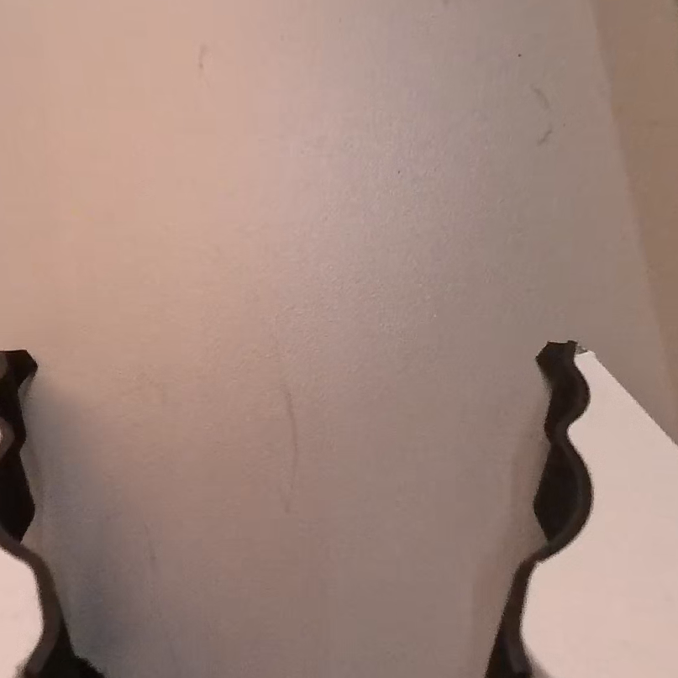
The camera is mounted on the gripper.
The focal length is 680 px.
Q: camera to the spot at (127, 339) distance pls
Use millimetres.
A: ~143 millimetres
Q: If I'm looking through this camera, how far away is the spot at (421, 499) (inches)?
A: ~5.4 inches
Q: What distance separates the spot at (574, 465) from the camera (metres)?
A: ~0.097 metres
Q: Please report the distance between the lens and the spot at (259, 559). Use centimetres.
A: ~13.2 centimetres
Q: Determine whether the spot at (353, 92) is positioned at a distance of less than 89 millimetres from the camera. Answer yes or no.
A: no
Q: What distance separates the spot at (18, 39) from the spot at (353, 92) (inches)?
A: ~3.1 inches
